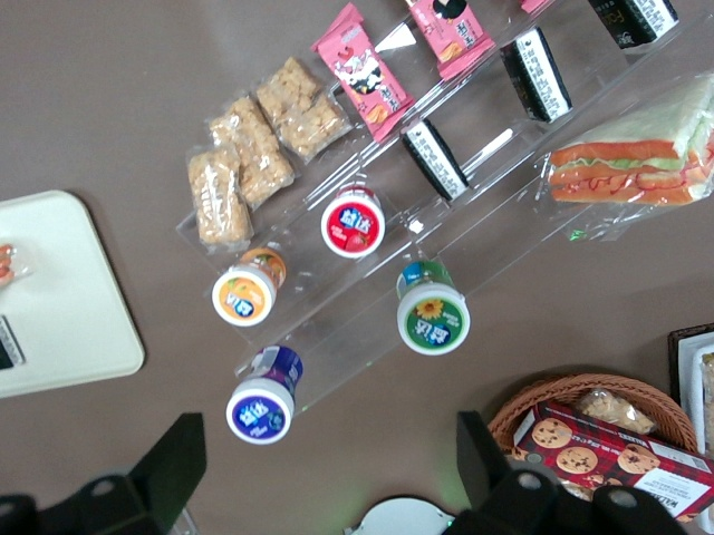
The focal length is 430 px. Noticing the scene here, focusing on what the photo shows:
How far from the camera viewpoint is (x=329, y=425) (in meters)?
0.64

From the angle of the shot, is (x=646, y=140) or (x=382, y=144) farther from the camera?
(x=382, y=144)

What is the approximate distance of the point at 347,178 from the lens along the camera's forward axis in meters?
0.52

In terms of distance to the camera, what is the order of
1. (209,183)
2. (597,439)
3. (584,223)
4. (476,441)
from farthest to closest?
(597,439) → (209,183) → (584,223) → (476,441)

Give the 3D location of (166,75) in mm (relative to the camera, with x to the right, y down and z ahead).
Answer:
(-227, -225, 495)

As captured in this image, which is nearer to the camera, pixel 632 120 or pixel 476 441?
pixel 476 441

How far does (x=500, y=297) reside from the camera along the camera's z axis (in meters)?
0.57

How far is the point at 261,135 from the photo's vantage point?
0.47 metres

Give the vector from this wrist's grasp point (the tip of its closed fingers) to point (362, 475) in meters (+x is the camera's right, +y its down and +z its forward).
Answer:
(0.010, 0.268, 0.507)

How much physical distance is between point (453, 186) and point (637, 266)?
0.33 metres

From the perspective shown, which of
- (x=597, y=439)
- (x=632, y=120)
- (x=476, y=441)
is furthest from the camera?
(x=597, y=439)

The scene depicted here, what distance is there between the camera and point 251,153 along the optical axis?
0.48 metres

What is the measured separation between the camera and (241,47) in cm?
48.3

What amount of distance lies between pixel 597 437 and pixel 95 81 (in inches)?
29.13

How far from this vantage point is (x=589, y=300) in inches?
22.20

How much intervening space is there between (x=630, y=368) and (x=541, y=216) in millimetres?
260

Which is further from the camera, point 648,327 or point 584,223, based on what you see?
point 648,327

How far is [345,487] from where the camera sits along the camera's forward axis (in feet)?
2.20

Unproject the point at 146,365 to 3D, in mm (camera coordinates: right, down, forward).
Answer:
(-310, 140, 615)

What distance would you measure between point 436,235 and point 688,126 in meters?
0.30

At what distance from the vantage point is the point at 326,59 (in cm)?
42.7

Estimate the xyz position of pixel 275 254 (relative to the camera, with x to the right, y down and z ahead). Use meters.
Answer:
(-0.093, -0.014, 0.460)

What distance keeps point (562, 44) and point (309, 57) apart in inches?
11.05

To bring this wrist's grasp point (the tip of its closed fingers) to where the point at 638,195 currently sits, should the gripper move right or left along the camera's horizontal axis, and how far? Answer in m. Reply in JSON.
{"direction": "right", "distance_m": 0.205}

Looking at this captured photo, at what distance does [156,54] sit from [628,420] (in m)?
0.74

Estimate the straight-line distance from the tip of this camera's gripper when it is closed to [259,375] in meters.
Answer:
0.23

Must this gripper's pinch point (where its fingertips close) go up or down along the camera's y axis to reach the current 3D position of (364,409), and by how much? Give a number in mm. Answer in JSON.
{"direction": "down", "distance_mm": 153}
